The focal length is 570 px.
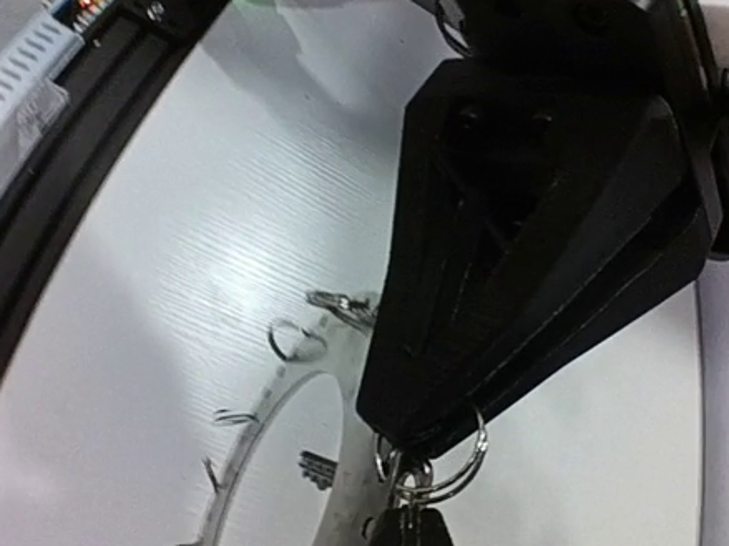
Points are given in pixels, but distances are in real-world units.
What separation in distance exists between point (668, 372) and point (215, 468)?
0.534 meters

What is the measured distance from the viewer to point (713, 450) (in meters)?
0.613

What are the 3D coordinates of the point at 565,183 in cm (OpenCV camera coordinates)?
(3.5, -1.6, 9.6)

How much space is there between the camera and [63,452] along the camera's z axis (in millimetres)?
298

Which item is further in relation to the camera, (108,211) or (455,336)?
(108,211)

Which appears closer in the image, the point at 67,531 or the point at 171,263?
the point at 67,531

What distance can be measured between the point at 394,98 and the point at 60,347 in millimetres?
379

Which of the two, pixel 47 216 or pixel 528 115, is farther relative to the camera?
pixel 47 216

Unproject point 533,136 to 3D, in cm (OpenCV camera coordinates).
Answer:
(3.4, -2.8, 11.0)

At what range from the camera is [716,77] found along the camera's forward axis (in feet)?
0.316

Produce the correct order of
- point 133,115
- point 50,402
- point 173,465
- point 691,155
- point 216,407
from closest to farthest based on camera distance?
1. point 691,155
2. point 50,402
3. point 173,465
4. point 216,407
5. point 133,115

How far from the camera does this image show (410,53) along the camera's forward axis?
0.578 m

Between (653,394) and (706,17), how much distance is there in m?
0.588

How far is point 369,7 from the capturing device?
1.886 feet

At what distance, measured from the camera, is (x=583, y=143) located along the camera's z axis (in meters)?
0.095

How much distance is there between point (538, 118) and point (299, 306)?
320 millimetres

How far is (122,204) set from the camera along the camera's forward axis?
36.9 cm

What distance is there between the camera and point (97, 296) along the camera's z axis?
1.116 ft

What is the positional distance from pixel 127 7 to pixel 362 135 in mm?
239

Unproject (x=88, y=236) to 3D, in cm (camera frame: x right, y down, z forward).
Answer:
(-18.4, -2.2, 35.0)

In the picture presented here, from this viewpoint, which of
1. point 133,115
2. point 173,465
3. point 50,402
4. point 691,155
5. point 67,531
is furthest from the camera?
point 133,115

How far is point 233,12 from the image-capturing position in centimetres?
47.6
